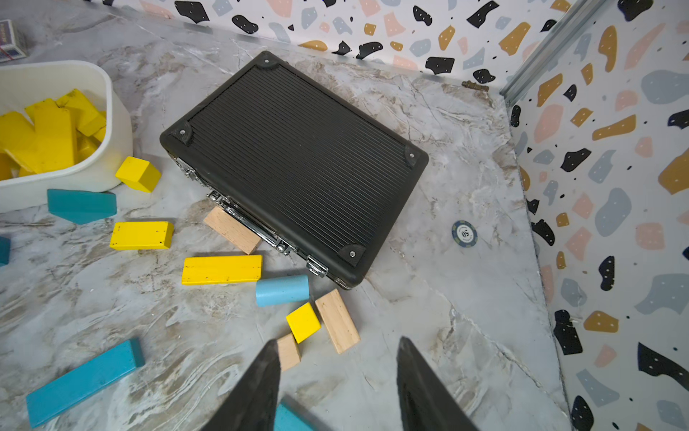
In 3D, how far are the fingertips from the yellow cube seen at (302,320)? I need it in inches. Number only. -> 7.5
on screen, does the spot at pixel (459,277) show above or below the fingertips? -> above
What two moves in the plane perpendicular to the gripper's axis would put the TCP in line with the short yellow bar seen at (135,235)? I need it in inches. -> 9.9 left; 2.6 down
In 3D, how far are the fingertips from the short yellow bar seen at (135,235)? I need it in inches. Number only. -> 12.6
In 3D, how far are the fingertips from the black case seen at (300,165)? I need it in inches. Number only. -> 9.5
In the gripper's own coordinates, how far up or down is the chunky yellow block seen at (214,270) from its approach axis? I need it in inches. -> 3.9 down
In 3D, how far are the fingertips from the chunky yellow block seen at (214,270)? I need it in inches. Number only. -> 9.8
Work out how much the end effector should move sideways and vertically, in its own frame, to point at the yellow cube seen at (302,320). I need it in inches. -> 1.7 left; 5.2 down
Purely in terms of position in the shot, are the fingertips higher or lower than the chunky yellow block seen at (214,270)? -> lower
